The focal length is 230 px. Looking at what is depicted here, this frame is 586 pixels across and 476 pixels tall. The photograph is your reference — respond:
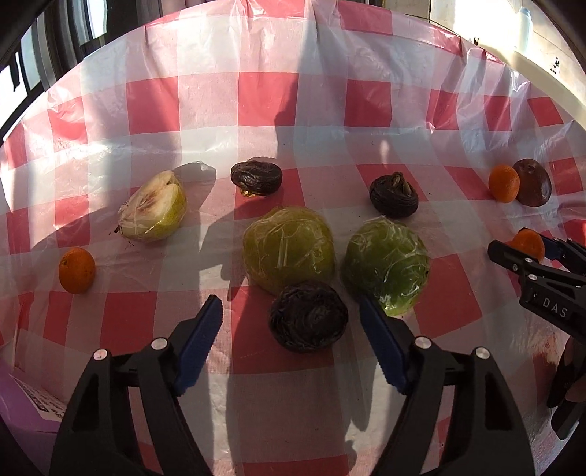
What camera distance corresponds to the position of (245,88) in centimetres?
16.6

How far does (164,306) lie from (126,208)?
0.284 ft

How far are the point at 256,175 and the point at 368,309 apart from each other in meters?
0.12

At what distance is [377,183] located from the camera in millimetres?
165

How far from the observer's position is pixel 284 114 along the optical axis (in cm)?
19.3

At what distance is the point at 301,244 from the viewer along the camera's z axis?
0.406 ft

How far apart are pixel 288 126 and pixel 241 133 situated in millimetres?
46

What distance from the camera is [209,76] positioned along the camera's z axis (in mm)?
149

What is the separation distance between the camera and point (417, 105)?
0.20 meters

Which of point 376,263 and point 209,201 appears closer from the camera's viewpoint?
point 376,263

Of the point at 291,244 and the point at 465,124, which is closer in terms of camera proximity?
the point at 291,244

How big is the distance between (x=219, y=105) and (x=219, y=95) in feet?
0.03

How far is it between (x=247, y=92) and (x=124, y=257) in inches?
7.17

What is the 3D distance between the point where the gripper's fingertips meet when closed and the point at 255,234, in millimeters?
44

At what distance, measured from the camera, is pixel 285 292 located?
4.26 inches

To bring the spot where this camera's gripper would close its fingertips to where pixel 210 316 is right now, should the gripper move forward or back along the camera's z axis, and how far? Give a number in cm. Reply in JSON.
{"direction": "back", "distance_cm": 3.9}

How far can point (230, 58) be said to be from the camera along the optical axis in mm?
141

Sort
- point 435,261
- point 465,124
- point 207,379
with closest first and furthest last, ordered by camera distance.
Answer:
point 207,379 → point 435,261 → point 465,124

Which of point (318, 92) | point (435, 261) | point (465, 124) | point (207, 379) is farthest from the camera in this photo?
point (465, 124)

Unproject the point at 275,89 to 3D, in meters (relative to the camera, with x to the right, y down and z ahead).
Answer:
(-0.015, -0.139, 0.172)

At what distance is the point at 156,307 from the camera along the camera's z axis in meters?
0.13

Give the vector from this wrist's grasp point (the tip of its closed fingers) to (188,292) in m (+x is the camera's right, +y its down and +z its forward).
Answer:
(-0.069, -0.001, 0.007)

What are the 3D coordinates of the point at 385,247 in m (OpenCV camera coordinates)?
(0.051, 0.004, 0.116)

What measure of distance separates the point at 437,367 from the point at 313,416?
74 millimetres

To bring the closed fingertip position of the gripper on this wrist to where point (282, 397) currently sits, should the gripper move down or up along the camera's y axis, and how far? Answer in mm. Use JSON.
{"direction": "down", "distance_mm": 49}

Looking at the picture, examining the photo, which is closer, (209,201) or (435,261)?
(435,261)

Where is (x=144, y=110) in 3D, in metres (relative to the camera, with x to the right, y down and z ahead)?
(-0.137, -0.121, 0.150)
